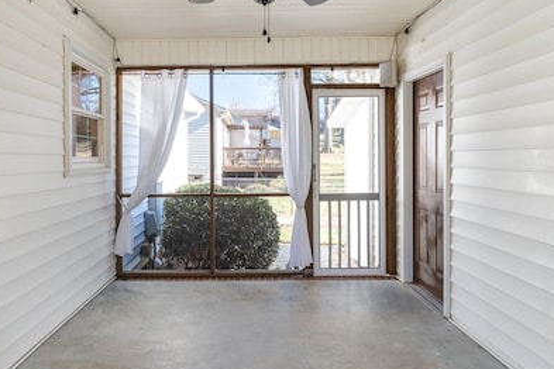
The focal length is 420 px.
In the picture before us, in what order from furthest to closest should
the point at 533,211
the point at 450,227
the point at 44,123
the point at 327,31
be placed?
the point at 327,31
the point at 450,227
the point at 44,123
the point at 533,211

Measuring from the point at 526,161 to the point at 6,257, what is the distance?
3073 mm

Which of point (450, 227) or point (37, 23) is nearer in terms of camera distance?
point (37, 23)

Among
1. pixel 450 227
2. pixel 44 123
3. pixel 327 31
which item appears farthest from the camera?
pixel 327 31

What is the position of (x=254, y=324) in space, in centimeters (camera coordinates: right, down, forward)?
(-18, 106, 333)

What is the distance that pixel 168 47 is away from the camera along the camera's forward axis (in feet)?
14.2

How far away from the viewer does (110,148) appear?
420 cm

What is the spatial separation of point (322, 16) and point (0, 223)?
9.72 feet

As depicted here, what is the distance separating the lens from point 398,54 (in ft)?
14.3

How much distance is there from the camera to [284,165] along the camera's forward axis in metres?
4.40

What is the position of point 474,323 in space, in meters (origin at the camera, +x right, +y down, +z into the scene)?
(1.37, 0.96, 3.13)

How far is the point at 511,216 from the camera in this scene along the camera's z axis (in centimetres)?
263

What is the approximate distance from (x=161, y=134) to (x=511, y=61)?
312 centimetres

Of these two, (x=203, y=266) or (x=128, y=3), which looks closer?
(x=128, y=3)

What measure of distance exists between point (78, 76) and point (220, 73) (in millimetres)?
1439

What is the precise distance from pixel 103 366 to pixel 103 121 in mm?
2369

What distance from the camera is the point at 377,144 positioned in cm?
454

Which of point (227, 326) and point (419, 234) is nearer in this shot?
point (227, 326)

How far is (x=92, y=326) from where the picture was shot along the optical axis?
10.6 ft

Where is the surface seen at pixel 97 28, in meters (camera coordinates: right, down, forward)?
(-1.73, -1.51, 3.84)

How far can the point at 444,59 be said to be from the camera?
3340mm

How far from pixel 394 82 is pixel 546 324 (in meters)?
2.67

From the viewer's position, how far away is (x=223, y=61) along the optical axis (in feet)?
14.2
